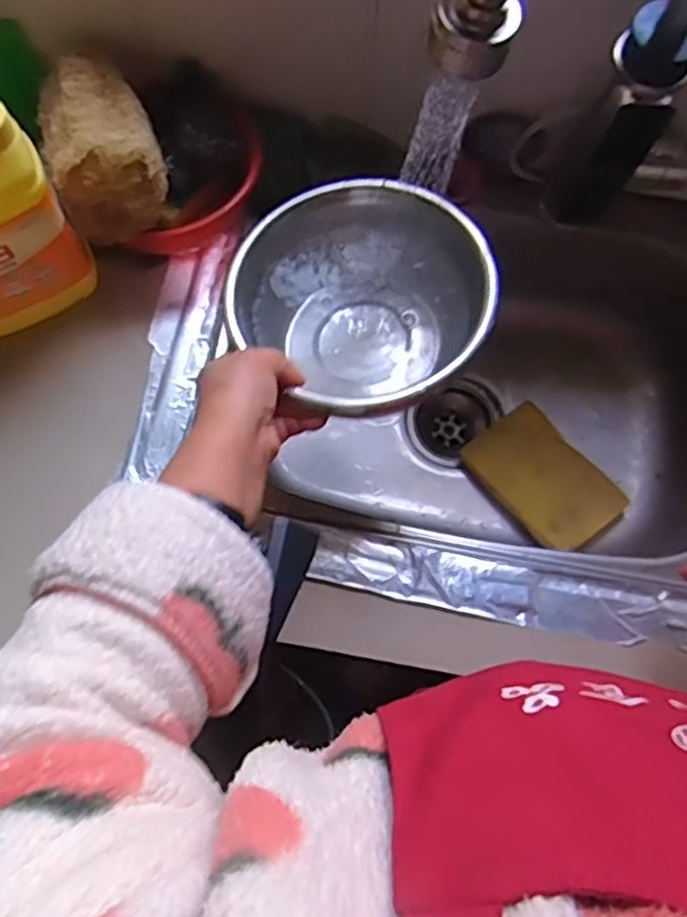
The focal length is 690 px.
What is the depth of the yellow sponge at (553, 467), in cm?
71.9
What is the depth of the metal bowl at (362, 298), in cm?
53.6
